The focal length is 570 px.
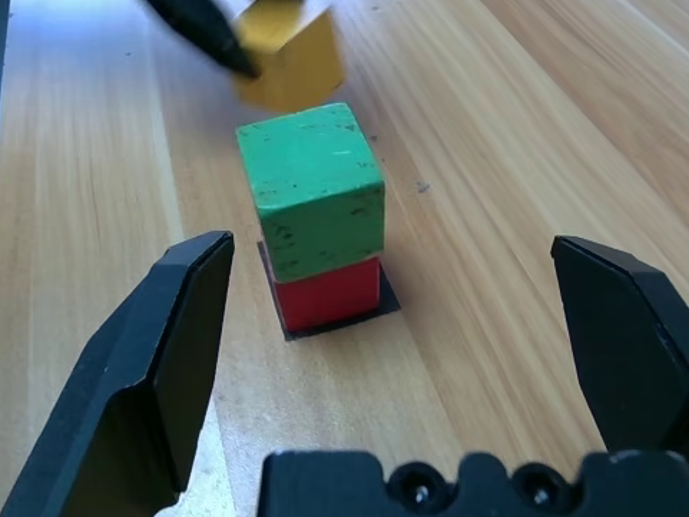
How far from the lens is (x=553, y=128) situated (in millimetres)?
294

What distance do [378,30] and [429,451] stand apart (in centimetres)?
26.2

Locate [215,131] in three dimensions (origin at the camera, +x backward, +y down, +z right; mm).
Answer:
(-305, -70, -70)

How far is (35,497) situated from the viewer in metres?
0.065

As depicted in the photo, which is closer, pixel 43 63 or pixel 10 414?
pixel 10 414

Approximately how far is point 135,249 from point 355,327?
10.9 centimetres

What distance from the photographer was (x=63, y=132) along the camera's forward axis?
1.018 feet

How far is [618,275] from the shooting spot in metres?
0.103

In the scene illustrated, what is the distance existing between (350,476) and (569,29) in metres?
0.357

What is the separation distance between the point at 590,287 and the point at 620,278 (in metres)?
0.011

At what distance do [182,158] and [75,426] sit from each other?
0.781 ft

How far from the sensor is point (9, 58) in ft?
1.162

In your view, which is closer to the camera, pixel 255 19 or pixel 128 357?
pixel 128 357

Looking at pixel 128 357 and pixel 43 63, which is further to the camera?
pixel 43 63

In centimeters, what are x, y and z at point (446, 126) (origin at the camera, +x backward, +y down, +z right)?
(-29.9, -7.1, 5.4)

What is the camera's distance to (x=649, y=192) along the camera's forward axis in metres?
0.266

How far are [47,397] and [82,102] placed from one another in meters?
0.183

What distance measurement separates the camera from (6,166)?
0.295 metres

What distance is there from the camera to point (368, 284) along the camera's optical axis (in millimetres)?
219

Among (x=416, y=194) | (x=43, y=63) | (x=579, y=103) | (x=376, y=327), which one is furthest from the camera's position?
(x=43, y=63)

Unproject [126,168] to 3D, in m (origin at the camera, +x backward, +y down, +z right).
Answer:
(-0.291, -0.047, -0.113)

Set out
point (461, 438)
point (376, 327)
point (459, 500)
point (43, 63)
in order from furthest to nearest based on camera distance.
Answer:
1. point (43, 63)
2. point (376, 327)
3. point (461, 438)
4. point (459, 500)

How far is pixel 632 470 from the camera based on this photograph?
62mm
